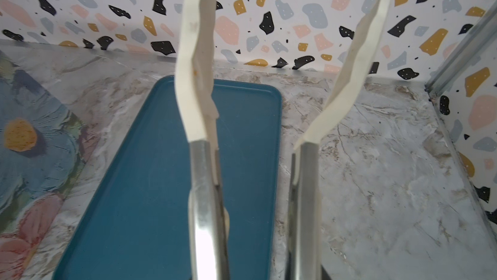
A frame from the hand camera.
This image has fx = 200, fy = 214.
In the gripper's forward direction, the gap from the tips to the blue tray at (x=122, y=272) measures 10.4 cm.
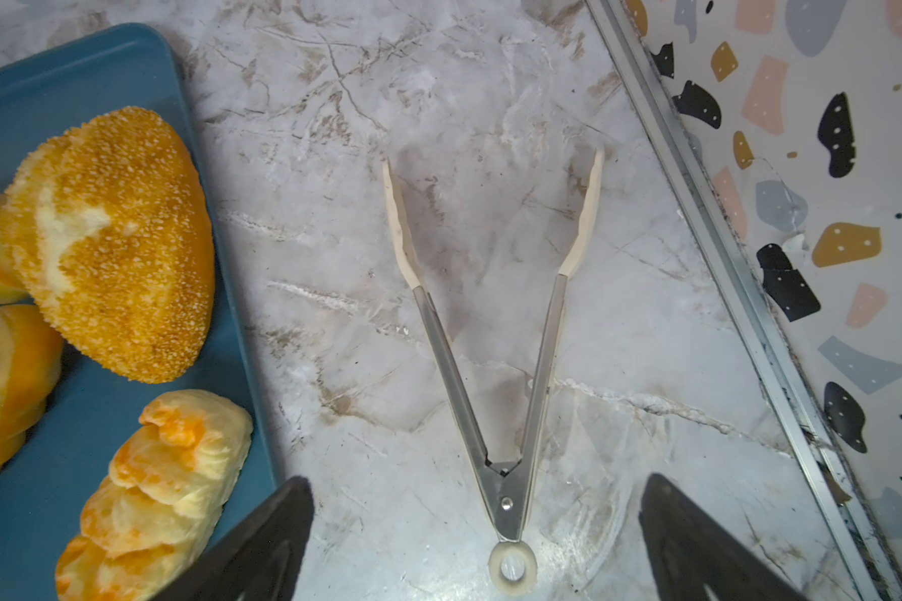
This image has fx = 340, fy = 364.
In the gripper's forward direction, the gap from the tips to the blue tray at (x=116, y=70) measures 25.8 cm.
